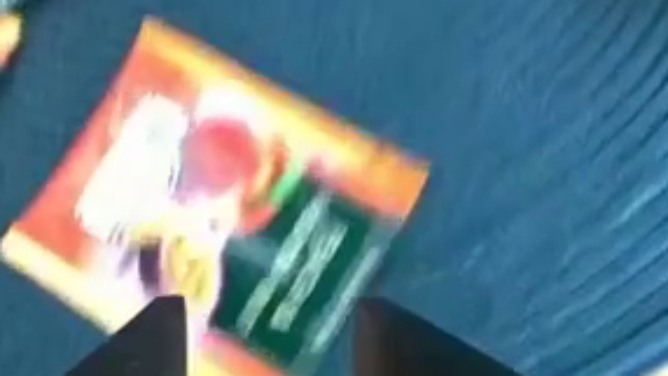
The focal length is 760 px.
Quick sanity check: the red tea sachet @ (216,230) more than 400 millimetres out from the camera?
No
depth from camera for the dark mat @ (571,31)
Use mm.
185 millimetres
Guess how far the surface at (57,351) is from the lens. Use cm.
16.6 centimetres
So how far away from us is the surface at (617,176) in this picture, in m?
0.178 metres
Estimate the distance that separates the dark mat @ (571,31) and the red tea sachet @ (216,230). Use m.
0.093 metres
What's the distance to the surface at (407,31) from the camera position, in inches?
7.2 inches
